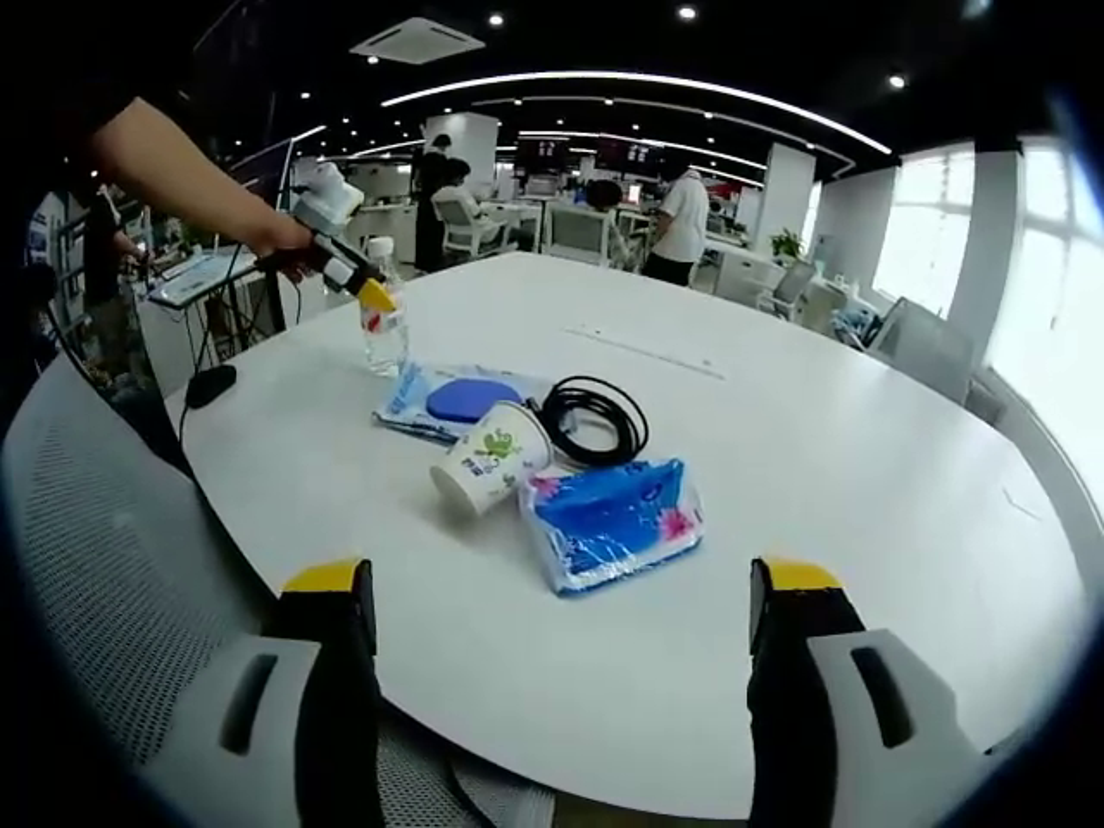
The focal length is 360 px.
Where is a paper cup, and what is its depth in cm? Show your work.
Pixel: (504, 449)
Endpoints: (467, 435), (516, 483)
Size in the image = sqrt((516 - 467)^2 + (483 - 435)^2) = 69 px
Real size ≈ 5.2 cm
Depth = focal length * real size / size in the image = 360 * 5.2 / 69 = 27.1 cm
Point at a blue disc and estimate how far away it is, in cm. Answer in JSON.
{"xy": [461, 401], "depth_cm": 39.4}
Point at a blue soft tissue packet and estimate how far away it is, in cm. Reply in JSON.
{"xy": [608, 525], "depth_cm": 26.4}
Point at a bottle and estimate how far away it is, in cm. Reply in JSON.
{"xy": [385, 326], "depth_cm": 40.3}
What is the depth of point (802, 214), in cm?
410.7
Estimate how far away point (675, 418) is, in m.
0.436
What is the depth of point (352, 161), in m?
4.339
